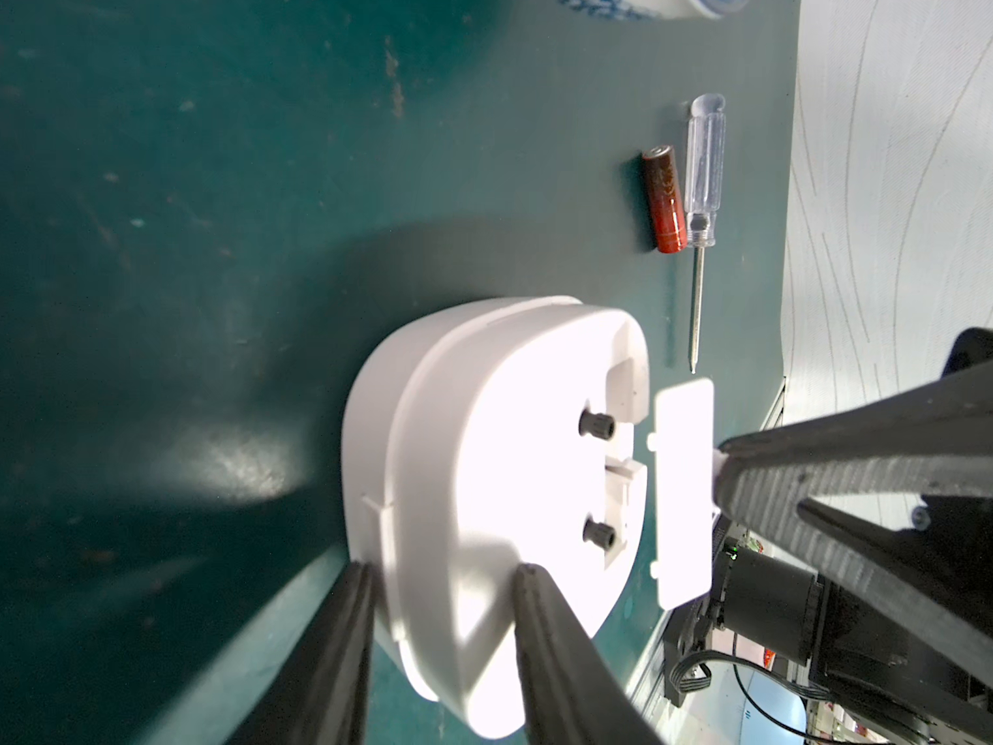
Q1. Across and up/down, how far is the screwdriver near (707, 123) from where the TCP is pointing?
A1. right 14.0 cm, then up 8.0 cm

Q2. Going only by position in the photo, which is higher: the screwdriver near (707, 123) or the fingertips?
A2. the screwdriver near (707, 123)

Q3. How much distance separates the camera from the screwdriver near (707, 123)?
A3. ~23.6 cm

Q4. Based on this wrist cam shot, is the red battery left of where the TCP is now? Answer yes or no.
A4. no

